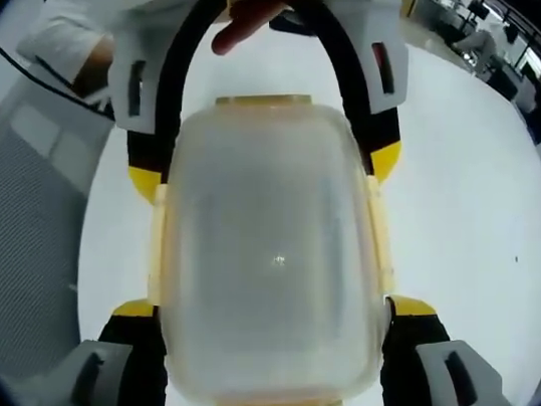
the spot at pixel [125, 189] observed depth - 183 mm
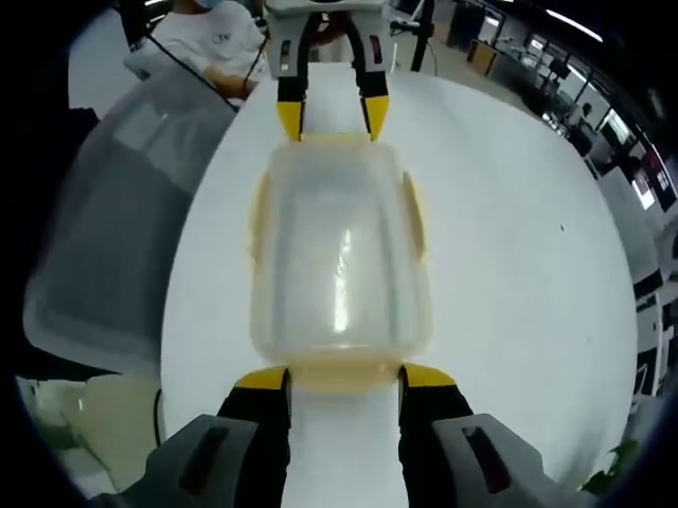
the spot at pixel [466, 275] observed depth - 215 mm
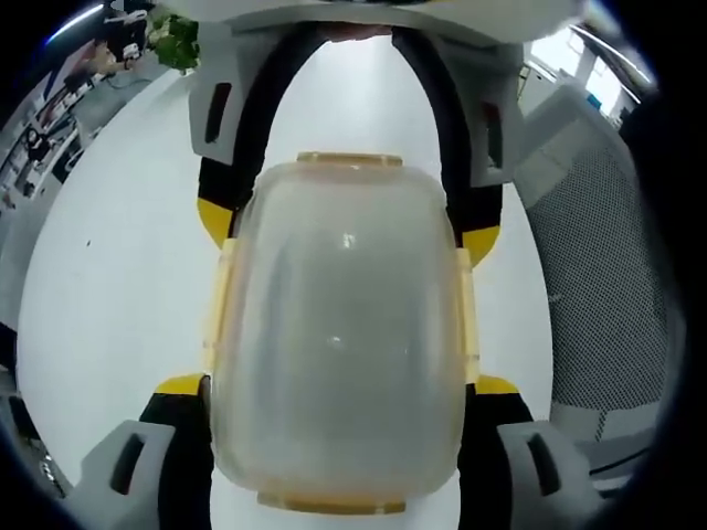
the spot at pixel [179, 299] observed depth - 164 mm
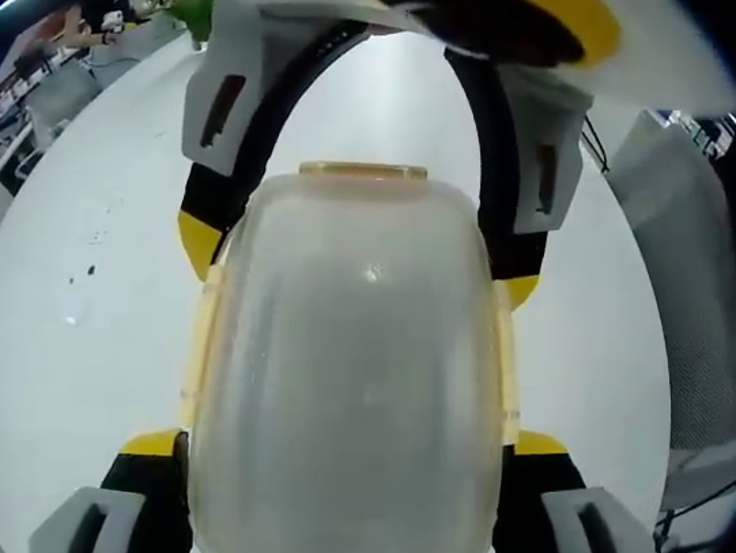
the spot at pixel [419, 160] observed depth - 248 mm
